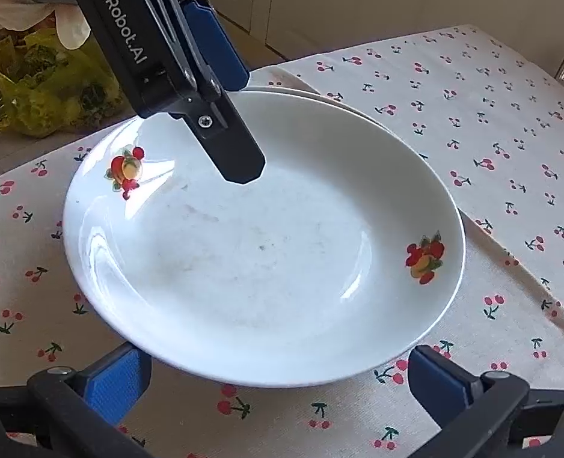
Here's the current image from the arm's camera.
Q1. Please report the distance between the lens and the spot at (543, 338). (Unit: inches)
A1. About 8.7 in

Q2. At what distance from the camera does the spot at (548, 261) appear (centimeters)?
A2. About 26.1 cm

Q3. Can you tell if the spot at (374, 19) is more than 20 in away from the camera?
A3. Yes

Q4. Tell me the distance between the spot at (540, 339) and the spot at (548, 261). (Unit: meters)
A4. About 0.065 m

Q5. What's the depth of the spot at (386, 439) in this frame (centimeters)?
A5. About 18.2 cm

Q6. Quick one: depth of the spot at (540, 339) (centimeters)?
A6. About 22.1 cm

